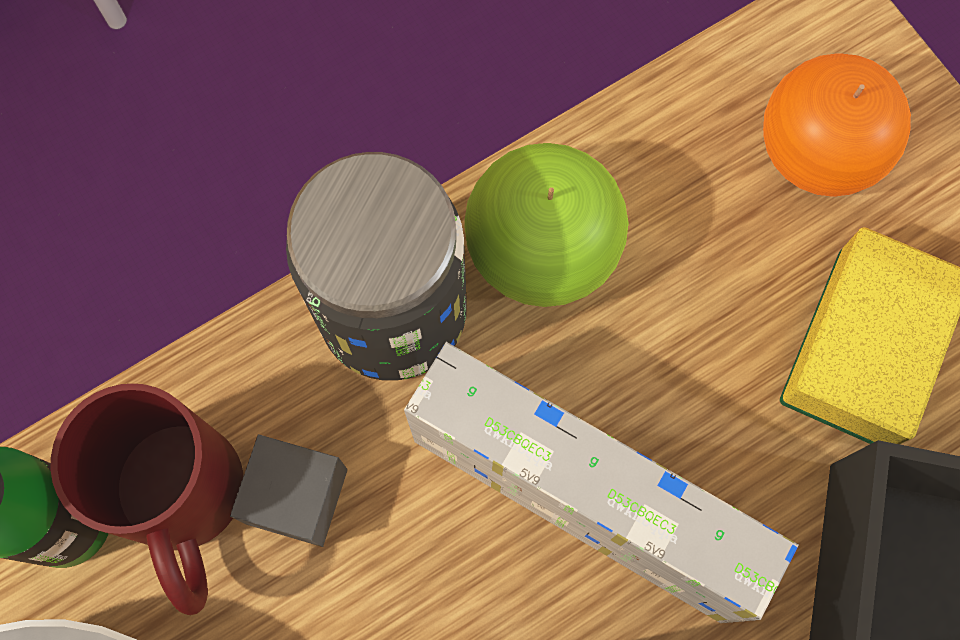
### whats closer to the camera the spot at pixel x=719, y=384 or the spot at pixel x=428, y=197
The spot at pixel x=428, y=197, I think.

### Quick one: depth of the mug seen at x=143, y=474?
Approximately 23.5 in.

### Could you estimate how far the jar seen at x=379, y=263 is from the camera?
Around 19.5 in.

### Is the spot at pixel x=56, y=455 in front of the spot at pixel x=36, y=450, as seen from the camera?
yes

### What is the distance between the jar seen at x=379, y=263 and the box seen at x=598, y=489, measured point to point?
5.4 in or so.

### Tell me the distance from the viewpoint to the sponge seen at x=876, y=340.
It's 22.8 in away.

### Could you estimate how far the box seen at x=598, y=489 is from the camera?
That's 20.1 in.

